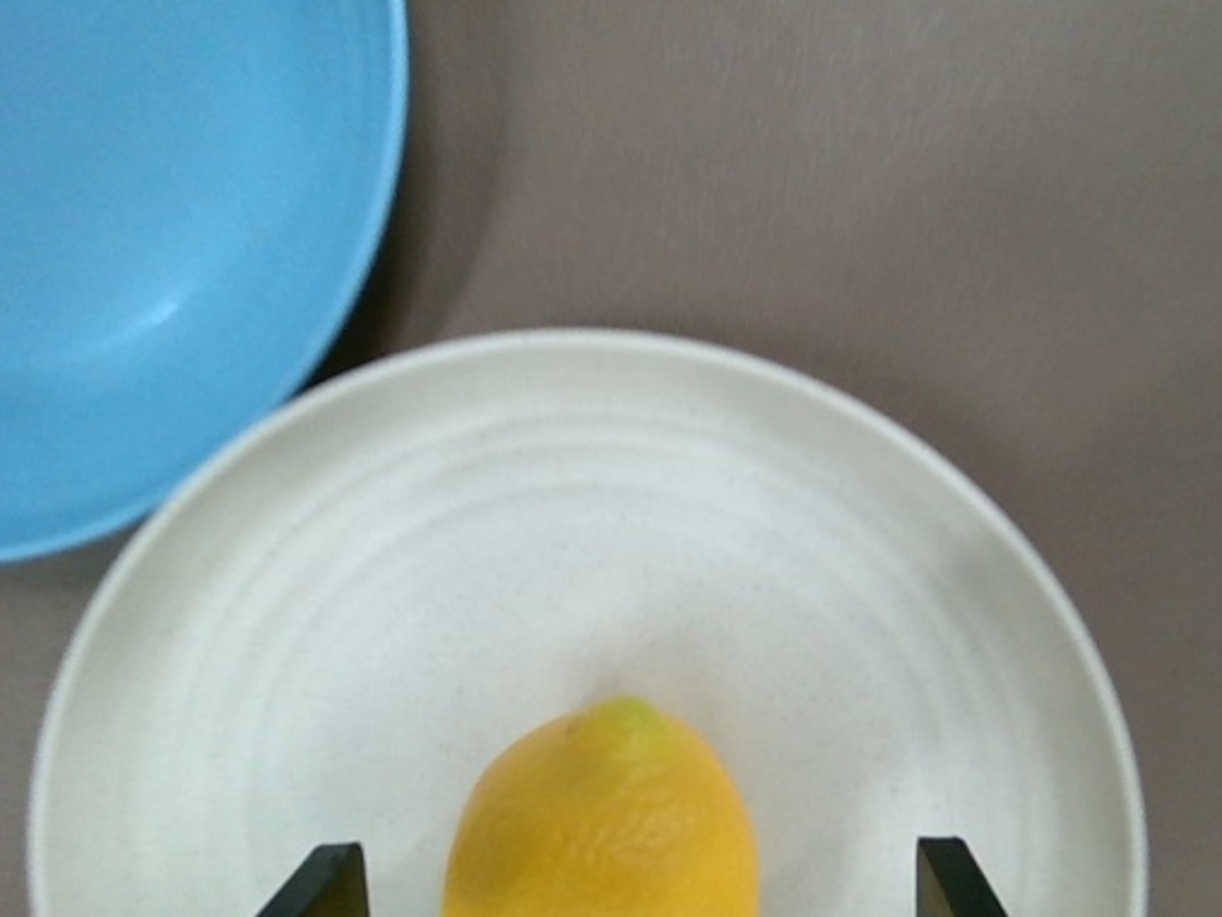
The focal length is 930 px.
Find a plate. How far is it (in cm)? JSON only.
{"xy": [650, 513], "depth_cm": 19.8}
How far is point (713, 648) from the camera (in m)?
0.204
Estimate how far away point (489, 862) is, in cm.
16.7
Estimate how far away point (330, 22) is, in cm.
18.3
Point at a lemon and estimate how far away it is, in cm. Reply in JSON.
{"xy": [600, 896], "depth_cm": 16.1}
